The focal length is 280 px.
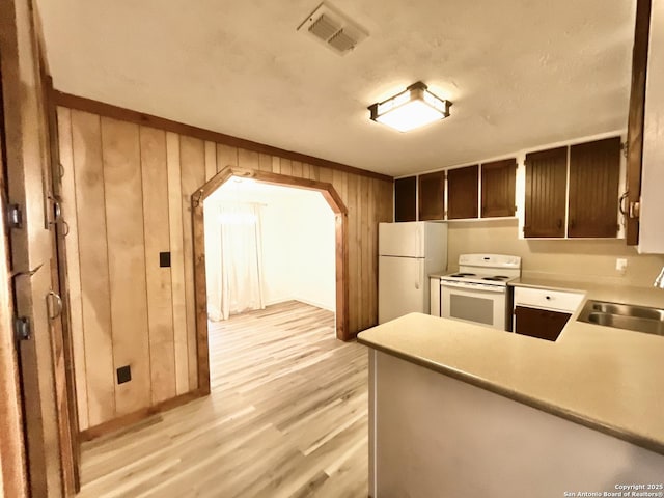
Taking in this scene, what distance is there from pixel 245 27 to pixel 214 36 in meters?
0.17

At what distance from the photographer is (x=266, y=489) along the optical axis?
5.20 feet

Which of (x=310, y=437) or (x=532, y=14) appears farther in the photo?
(x=310, y=437)

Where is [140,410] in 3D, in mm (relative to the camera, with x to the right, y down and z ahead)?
(-1474, 1242, 2158)

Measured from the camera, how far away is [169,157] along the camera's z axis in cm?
223

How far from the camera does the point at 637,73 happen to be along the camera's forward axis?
101cm

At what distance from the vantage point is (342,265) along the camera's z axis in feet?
11.8

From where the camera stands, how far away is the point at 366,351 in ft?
11.0

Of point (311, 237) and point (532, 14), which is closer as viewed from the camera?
point (532, 14)

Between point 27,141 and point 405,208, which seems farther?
point 405,208

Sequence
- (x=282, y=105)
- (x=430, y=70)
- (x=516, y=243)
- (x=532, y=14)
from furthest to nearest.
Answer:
(x=516, y=243) > (x=282, y=105) > (x=430, y=70) > (x=532, y=14)

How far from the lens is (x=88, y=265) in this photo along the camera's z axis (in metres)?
1.93

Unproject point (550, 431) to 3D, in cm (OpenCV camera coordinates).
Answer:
(71, 59, 91)

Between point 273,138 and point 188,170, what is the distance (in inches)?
31.1

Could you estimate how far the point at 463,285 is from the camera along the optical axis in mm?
3264

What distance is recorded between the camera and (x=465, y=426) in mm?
1102

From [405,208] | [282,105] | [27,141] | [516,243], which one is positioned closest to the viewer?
[27,141]

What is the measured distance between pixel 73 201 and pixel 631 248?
467 centimetres

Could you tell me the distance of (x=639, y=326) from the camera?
1.86 meters

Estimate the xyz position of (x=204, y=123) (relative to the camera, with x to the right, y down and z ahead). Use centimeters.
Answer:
(-102, -100, 225)

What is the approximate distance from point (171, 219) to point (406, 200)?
3050 millimetres

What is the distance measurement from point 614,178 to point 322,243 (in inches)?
161

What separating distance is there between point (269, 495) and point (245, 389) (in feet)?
3.74
